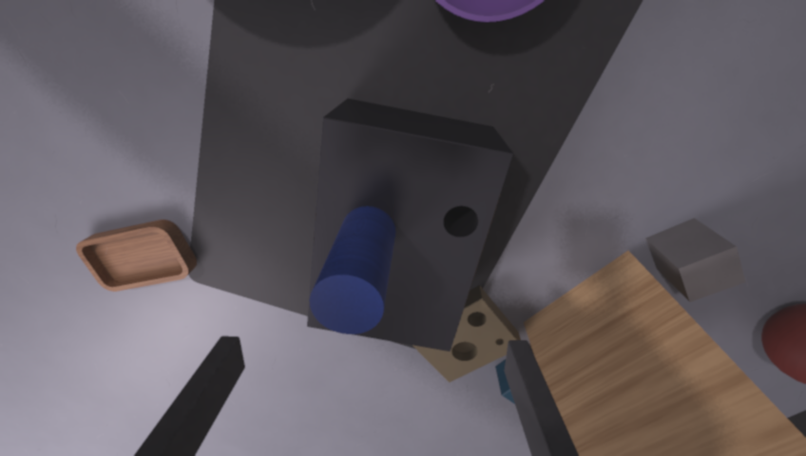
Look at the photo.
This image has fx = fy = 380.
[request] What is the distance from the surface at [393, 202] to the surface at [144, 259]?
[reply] ~0.22 m
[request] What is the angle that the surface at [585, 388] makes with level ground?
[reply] ~90 deg
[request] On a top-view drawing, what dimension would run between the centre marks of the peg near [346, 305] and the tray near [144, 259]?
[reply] ~0.19 m
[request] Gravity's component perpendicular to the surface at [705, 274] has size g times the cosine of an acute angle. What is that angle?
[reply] ~0 deg
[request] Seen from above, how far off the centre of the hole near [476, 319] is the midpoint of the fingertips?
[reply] ~0.12 m
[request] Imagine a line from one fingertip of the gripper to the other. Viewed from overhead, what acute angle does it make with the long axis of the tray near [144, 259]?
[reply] ~13 deg
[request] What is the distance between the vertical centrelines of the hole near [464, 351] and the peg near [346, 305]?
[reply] ~0.14 m
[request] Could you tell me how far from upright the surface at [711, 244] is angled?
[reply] ~0 deg
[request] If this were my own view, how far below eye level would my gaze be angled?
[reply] ~63 deg
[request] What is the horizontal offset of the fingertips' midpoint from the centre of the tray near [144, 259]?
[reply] ~0.21 m
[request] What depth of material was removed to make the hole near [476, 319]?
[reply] ~0.01 m
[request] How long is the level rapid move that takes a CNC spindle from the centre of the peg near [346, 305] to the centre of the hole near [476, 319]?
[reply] ~0.12 m
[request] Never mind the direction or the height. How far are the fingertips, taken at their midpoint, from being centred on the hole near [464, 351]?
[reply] ~0.14 m
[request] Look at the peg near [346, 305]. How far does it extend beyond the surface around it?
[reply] ~0.06 m
